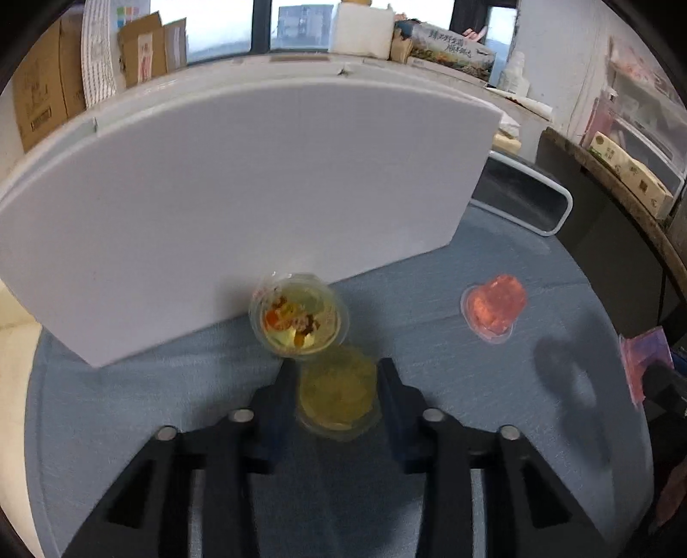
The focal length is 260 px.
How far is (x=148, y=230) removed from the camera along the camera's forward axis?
7.8 centimetres

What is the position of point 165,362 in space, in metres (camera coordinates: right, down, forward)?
(-0.098, 0.037, 0.123)

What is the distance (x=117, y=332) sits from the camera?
0.104m

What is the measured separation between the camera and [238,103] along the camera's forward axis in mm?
62

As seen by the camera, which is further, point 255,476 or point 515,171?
point 515,171

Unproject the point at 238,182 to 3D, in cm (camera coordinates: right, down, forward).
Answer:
(-3.6, -4.2, 8.5)

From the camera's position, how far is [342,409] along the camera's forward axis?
0.389 ft

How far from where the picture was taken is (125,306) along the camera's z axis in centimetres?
9.6

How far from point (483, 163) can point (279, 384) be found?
0.570 ft

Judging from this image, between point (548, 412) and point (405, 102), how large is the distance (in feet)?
0.638

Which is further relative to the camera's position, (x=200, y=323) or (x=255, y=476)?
(x=200, y=323)

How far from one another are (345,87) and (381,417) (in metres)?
0.143

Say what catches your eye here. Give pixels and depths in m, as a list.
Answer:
- blue table [129,429]: 0.095 m
- yellow cup [337,393]: 0.122 m
- fruit cup [301,320]: 0.121 m
- big white box [258,206]: 0.098 m

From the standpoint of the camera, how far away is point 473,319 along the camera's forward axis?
0.157 metres

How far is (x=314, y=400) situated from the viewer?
0.120 meters

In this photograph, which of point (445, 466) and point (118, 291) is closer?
point (445, 466)

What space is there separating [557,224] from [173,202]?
1.136ft

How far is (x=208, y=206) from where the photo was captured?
86mm
